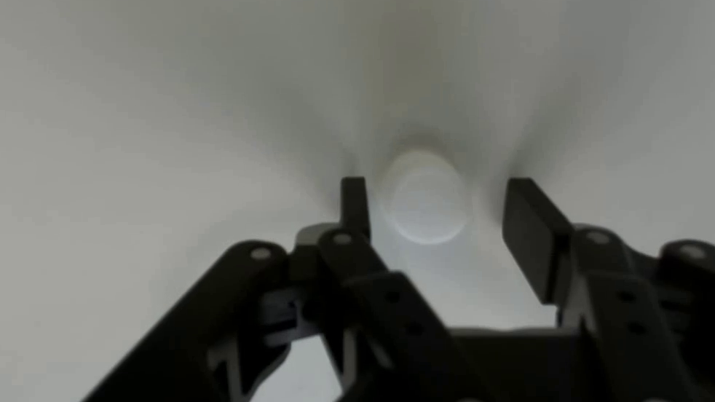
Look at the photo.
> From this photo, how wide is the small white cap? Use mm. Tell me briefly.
Probably around 29 mm.
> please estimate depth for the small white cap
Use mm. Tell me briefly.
Maybe 161 mm.
